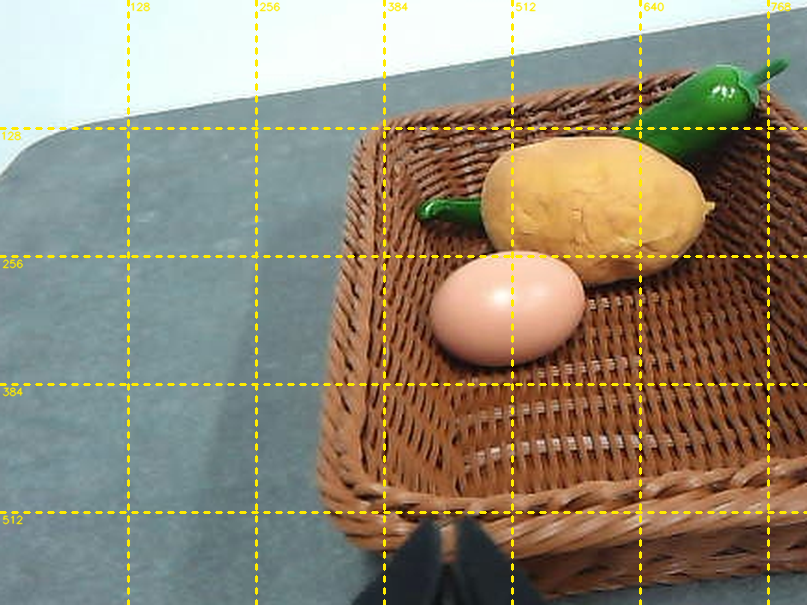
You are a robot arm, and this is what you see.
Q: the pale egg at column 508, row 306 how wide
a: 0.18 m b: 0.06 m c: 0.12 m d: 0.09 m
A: b
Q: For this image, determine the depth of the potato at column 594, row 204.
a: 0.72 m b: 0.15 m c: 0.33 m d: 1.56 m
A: c
